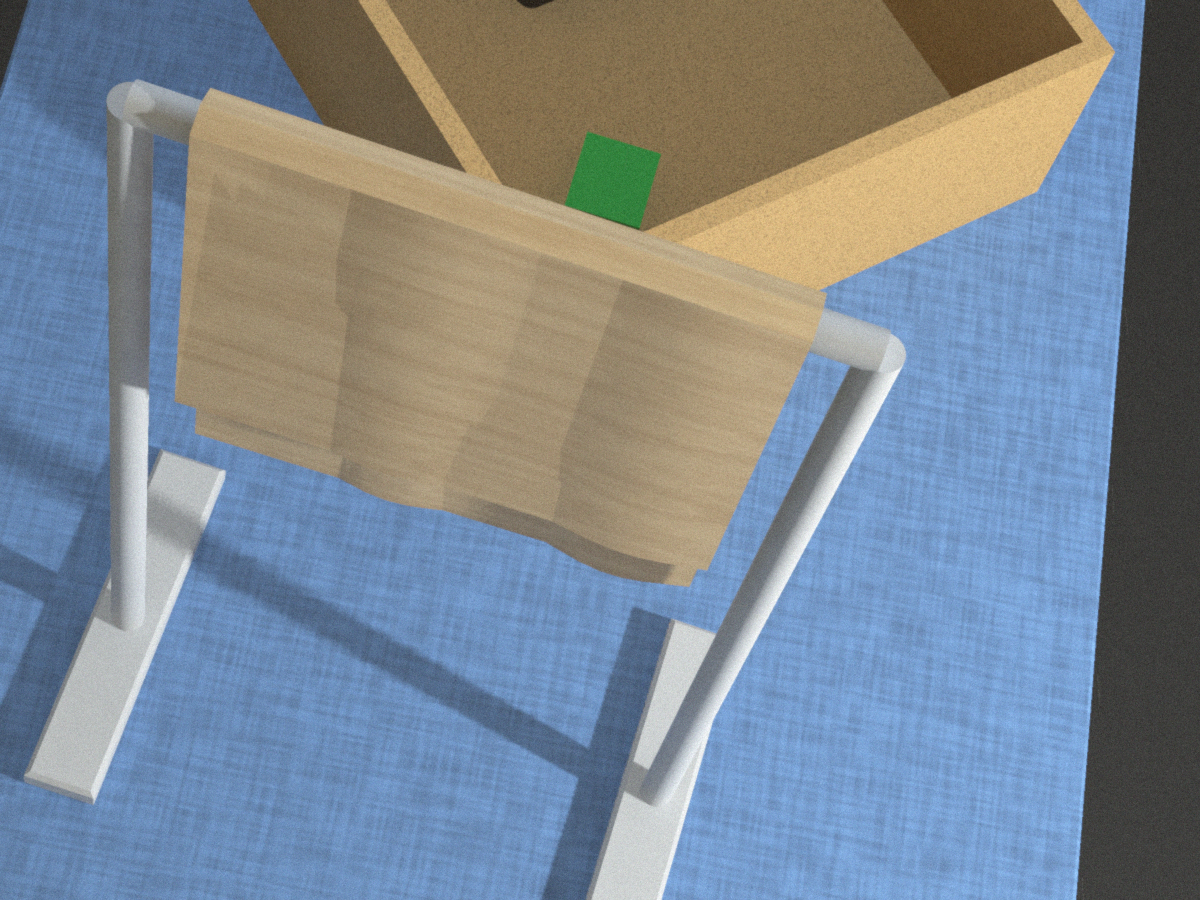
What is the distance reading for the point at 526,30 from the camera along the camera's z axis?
1.335 m

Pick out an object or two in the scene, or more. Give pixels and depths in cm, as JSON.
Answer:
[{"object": "block", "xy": [613, 180], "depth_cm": 128.0}]

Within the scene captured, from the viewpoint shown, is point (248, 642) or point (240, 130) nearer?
point (240, 130)

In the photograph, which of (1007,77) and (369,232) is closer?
(369,232)

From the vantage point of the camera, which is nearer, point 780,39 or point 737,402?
point 737,402

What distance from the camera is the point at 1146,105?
7.696ft

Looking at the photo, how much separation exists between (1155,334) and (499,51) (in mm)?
1050

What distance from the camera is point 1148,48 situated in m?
2.374

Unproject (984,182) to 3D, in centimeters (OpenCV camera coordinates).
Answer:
(18.2, -12.6, 129.2)

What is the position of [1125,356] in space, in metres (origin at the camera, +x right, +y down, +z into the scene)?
(0.429, -0.076, 2.228)

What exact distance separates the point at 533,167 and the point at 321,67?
11.2 cm

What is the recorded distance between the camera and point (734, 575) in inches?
48.17

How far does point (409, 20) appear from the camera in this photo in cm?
132.7

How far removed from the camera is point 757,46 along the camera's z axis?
53.23 inches

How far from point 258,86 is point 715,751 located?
388 millimetres

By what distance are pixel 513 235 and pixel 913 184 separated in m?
0.477

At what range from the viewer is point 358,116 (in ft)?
4.092

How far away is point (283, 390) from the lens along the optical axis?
915 millimetres
